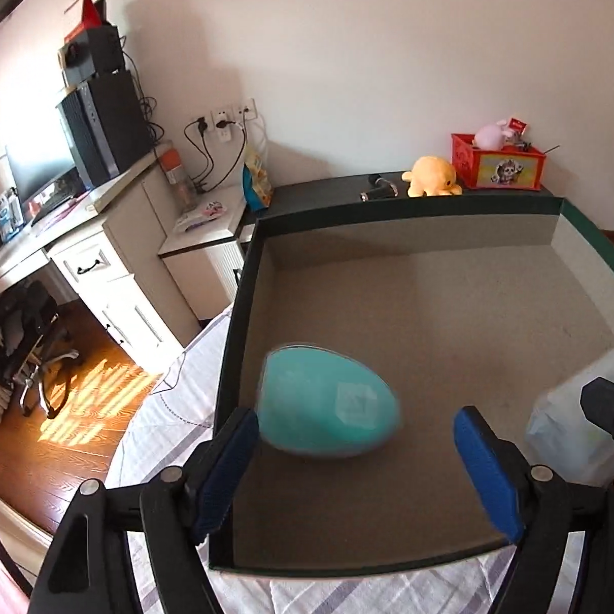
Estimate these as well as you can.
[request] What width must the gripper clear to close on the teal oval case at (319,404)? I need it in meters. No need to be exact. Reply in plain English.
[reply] The width across the teal oval case at (319,404) works out to 0.06m.
